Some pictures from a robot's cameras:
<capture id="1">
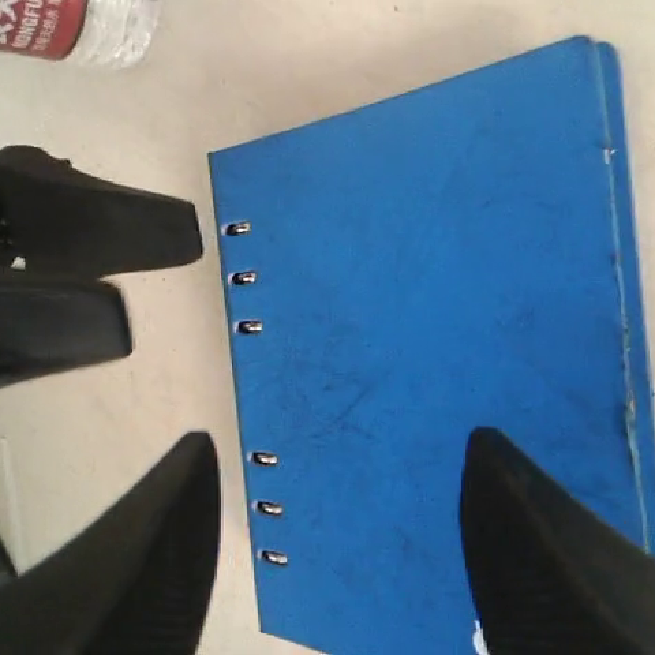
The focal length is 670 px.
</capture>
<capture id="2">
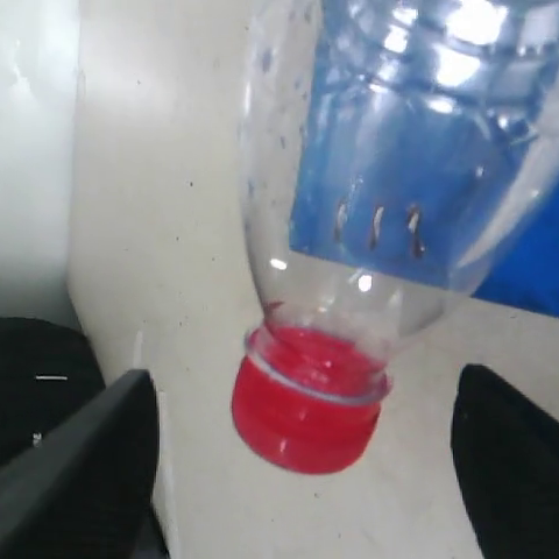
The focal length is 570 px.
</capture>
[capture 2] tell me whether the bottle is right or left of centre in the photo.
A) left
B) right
B
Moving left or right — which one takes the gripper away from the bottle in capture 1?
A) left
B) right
B
